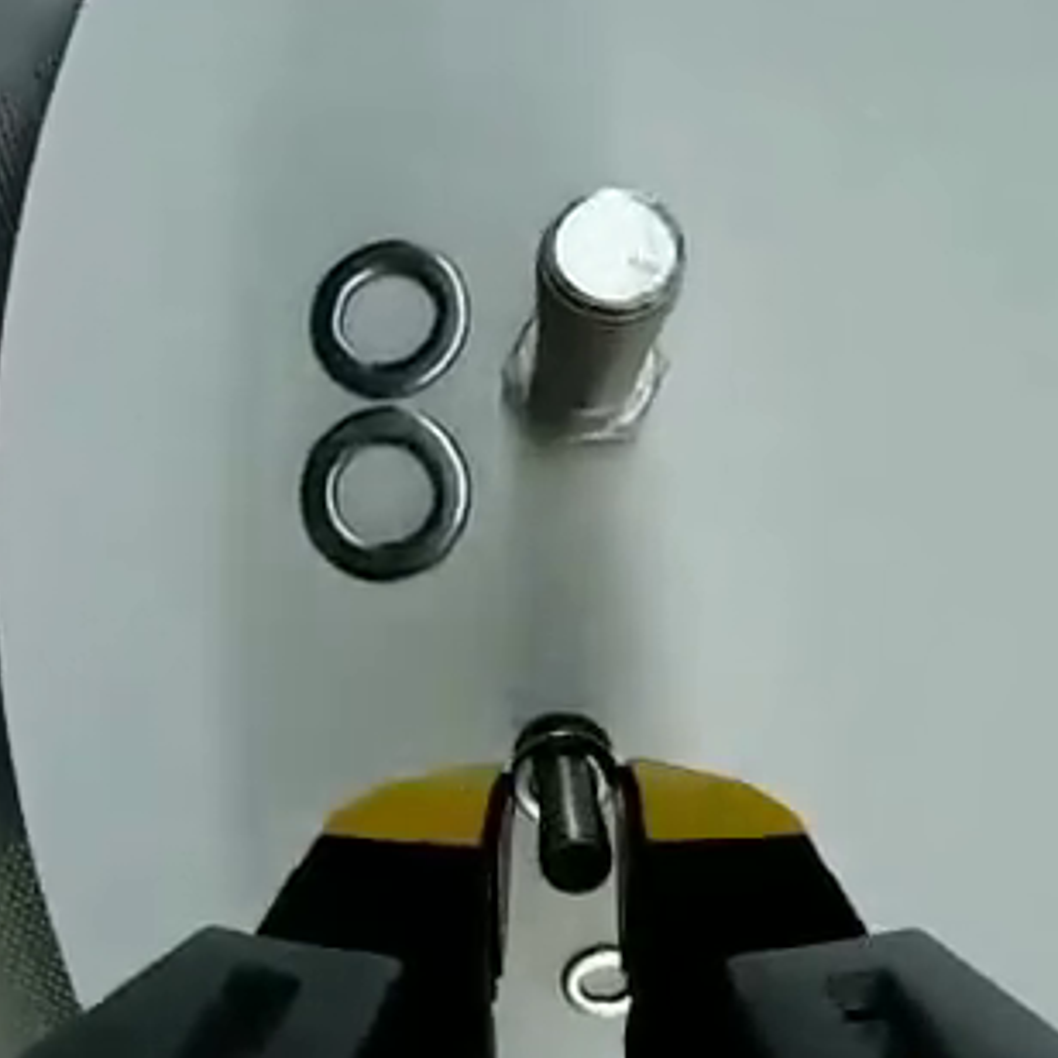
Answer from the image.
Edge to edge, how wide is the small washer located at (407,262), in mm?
36
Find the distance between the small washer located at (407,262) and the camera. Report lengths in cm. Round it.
16
